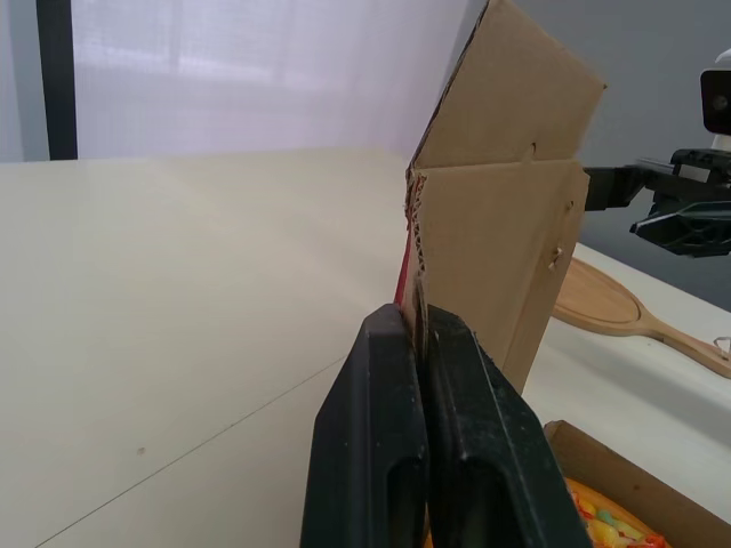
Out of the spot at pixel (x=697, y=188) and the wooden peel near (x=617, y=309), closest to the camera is the spot at pixel (x=697, y=188).
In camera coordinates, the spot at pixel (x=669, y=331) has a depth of 52 cm.
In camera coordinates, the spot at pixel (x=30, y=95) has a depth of 62 cm.
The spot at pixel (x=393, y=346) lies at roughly 7 cm from the camera.
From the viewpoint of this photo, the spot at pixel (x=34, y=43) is 60 cm away.
